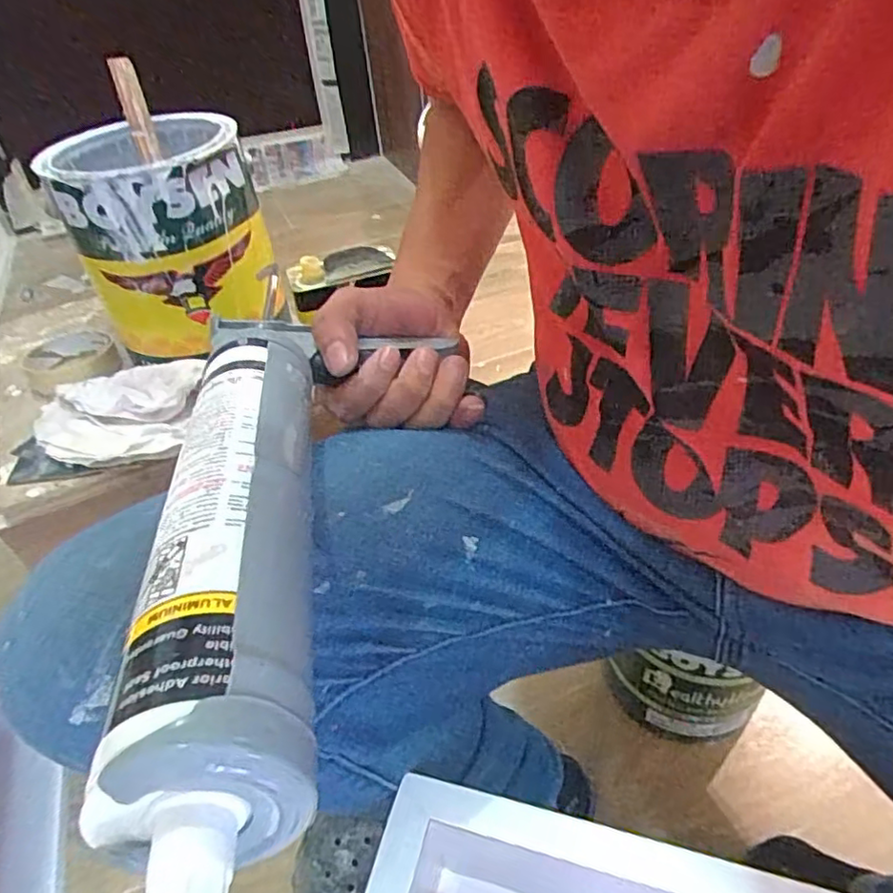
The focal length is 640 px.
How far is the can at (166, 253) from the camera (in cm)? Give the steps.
Opposite edges: (123, 121), (194, 357)
Real size ≈ 22.5 cm
Size in pixels = √((194 − 123)² + (357 − 121)²) = 246 px
Distance = focal length × real size ÷ size in pixels = 640 × 22.5 ÷ 246 = 58.5 cm
